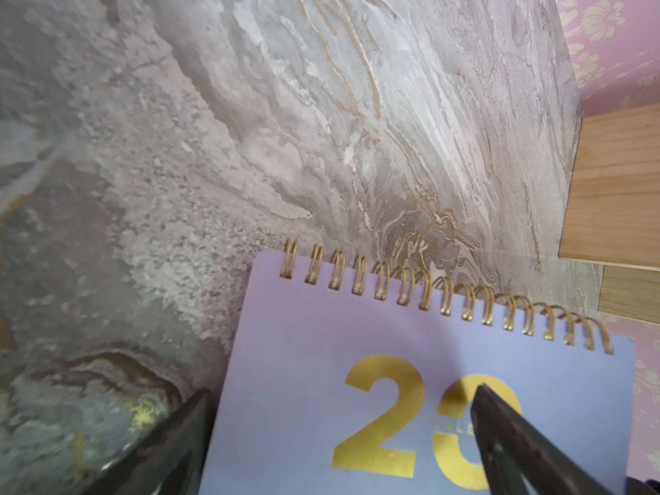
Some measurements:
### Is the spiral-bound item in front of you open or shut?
It is shut, with its cover facing up.

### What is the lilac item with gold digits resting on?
a grey marble-patterned surface

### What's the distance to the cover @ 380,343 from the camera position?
~99mm

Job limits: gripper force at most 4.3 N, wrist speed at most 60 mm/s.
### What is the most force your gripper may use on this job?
Your gripper may use at most 4.3 N.

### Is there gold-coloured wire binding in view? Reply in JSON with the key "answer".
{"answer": "yes"}

